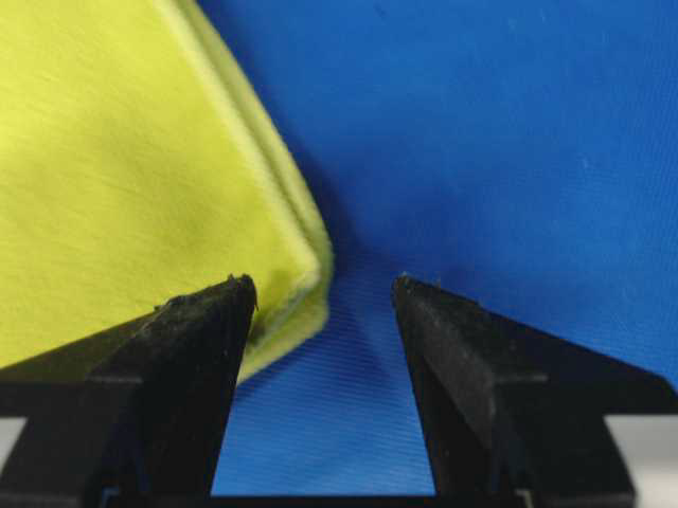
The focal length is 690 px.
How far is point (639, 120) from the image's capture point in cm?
18.4

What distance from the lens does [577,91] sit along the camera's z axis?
185mm

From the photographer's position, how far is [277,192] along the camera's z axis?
6.96 inches

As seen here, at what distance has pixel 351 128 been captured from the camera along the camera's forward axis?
0.184 m

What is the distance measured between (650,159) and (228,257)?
11.5 centimetres

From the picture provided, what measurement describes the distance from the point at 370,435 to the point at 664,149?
0.355 ft

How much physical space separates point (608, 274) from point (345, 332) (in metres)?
0.070

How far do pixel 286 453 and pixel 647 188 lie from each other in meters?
0.117

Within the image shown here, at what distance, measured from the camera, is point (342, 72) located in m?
0.186

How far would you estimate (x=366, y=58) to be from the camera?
0.611 ft

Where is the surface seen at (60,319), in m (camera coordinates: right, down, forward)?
(-0.071, 0.014, 0.178)

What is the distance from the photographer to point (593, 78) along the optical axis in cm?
18.5

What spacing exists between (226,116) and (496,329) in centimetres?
10.5

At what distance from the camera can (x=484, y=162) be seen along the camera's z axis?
0.183 meters

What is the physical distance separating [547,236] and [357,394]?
0.064 m

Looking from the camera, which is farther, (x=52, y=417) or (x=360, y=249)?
(x=360, y=249)

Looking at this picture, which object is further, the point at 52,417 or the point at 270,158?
the point at 270,158

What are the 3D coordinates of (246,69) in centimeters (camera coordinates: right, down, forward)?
(-2.4, -5.3, 18.6)

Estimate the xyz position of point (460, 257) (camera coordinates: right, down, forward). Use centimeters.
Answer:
(3.3, -0.2, 18.0)

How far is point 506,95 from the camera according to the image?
185 mm

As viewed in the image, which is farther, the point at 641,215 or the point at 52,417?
the point at 641,215
